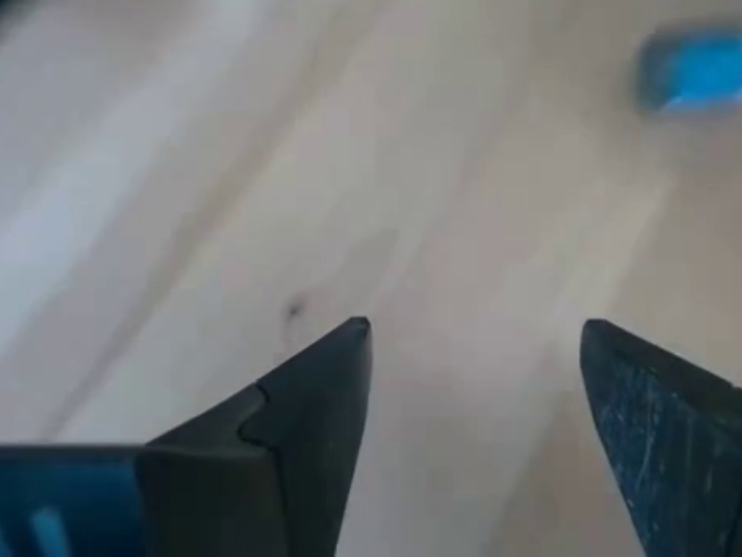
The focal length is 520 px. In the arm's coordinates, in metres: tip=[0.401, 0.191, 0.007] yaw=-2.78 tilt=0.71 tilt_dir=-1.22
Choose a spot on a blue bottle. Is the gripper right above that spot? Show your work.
Blue bottle: pixel (722, 63)
Spot straight below the gripper: (472, 368)
Gap right in the image ≈ 0.062 m
Gap up in the image ≈ 0.072 m
Image right, in the arm's axes = (cos(yaw), sin(yaw)) = (cos(-2.78), sin(-2.78)) = (-0.935, -0.354)
Image up, in the arm's axes = (-sin(yaw), cos(yaw)) = (0.354, -0.935)
Move = gap right × image right + gap up × image up = 0.062 × (-0.935, -0.354) + 0.072 × (0.354, -0.935) = (-0.032, -0.089) m
Target = tip + move = (0.401, 0.191) + (-0.032, -0.089) = (0.369, 0.102) m
Distance to move = √((-0.032)² + (-0.089)²) = 0.095 m
Lined up (within 0.02 m)? 0.095 ≥ 0.02, so no
